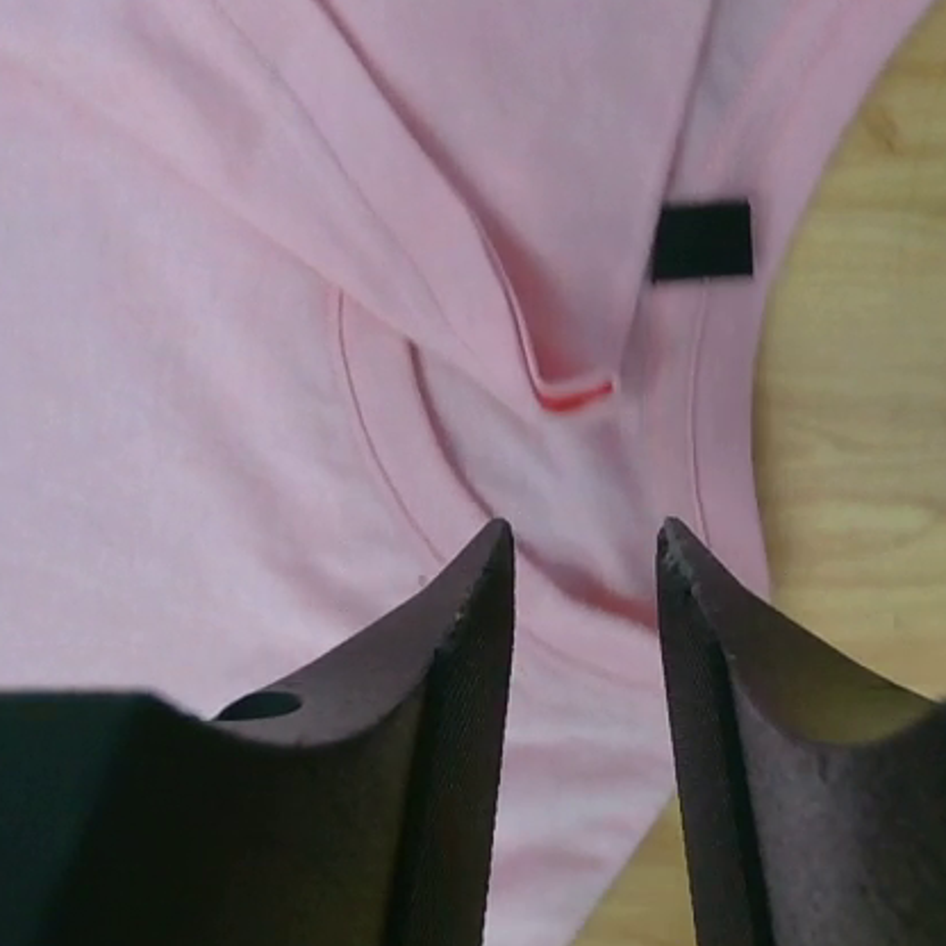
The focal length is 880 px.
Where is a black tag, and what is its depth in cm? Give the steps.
Location: (706, 237)
Opposite edges: (653, 244), (750, 237)
Apparent span = √((750 - 653)² + (244 - 237)²) = 97 px
Actual span ≈ 2.0 cm
Depth = focal length × actual span / apparent span = 880 × 2.0 / 97 = 18.1 cm
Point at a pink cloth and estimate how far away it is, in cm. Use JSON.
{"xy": [276, 180], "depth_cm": 19.5}
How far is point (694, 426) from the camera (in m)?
0.192
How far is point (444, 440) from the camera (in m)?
0.202
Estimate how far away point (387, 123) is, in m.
0.188
